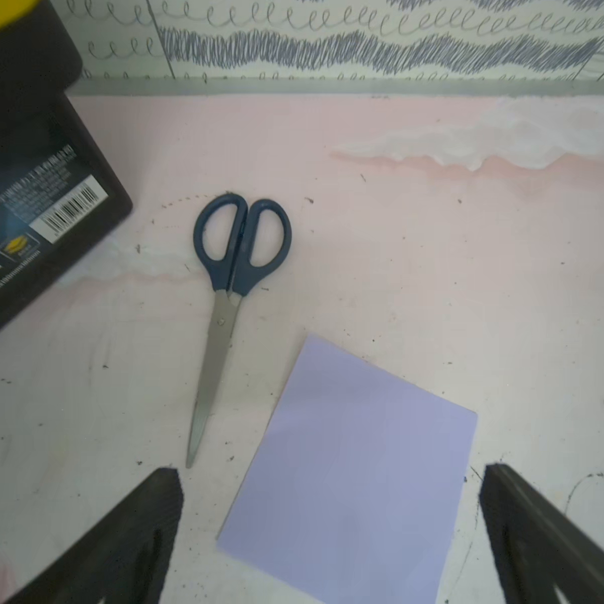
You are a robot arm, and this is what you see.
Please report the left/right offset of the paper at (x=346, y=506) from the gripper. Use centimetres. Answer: 0.9 centimeters to the right or so.
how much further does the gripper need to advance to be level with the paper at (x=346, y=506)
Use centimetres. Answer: Looks like 5.9 centimeters.
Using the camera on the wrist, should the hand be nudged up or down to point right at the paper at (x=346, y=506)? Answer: Shift down.
